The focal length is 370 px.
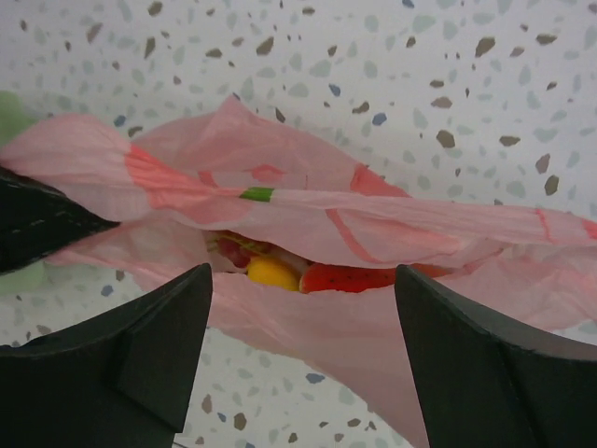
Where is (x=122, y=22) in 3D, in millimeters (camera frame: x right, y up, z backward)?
(-213, 240, -421)

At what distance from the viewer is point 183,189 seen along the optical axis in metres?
0.205

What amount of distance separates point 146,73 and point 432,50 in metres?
0.316

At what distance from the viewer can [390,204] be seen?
0.193m

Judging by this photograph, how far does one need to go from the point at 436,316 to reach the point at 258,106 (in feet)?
1.139

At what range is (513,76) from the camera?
0.367 metres

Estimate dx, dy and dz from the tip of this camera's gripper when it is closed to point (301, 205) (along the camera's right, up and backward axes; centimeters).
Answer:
(-0.1, 3.1, -5.1)

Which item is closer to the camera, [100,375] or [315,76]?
[100,375]

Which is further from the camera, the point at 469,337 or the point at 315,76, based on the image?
the point at 315,76

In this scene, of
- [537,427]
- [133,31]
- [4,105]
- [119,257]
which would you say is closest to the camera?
[537,427]

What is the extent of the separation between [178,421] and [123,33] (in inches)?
17.95

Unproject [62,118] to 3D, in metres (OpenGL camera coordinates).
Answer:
(-0.141, 0.065, -0.210)

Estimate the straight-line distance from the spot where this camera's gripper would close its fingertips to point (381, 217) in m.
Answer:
0.067

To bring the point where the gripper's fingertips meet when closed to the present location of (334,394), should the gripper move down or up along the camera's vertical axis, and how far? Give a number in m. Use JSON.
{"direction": "down", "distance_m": 0.155}

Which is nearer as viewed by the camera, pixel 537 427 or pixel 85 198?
pixel 537 427

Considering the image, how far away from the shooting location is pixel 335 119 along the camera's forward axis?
38.9cm

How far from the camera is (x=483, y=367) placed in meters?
0.076

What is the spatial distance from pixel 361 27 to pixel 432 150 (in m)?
0.152

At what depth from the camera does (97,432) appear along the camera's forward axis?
0.071 metres

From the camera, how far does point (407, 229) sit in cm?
19.7

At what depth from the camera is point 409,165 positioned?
37.9 cm

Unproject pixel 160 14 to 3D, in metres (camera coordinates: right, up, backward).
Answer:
(-0.166, 0.246, -0.415)

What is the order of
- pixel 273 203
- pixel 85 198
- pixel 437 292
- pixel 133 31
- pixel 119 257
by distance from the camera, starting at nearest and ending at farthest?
1. pixel 437 292
2. pixel 273 203
3. pixel 85 198
4. pixel 119 257
5. pixel 133 31

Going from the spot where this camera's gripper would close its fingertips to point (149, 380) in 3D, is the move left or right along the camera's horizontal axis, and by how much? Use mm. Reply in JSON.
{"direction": "left", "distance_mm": 38}

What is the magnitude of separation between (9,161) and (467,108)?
0.385 meters

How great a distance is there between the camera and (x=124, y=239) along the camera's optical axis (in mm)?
269

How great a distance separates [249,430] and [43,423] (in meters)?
0.386
